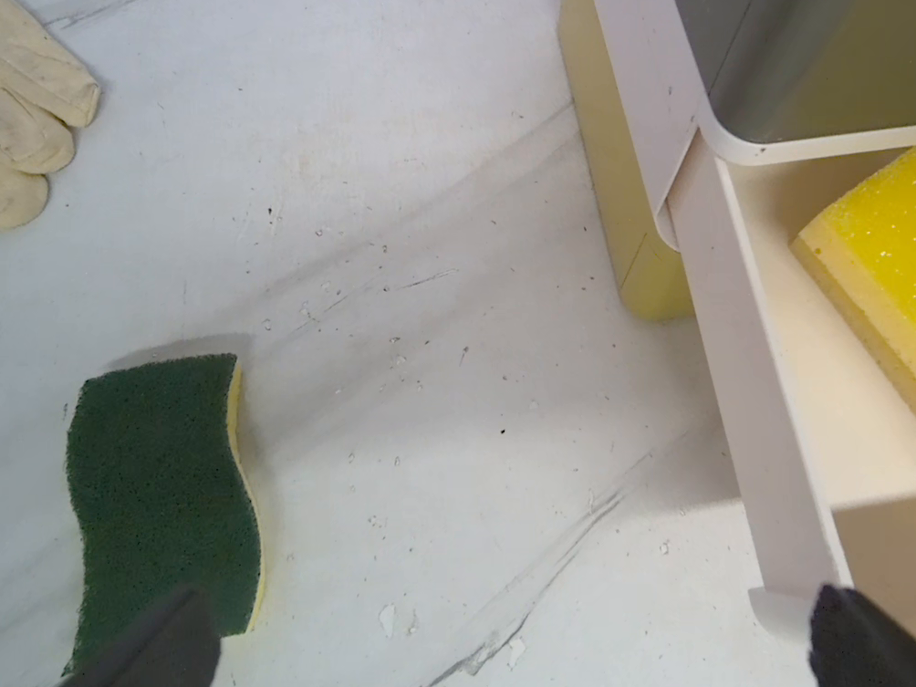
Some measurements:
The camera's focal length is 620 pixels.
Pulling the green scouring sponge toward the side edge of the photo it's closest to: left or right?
left
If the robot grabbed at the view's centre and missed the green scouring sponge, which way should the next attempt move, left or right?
left
